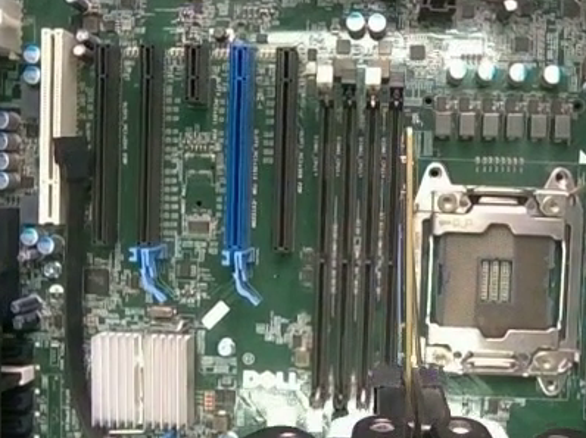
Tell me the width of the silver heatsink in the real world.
4.6 cm
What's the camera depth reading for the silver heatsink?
26.2 cm
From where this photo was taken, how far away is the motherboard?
26.0 cm
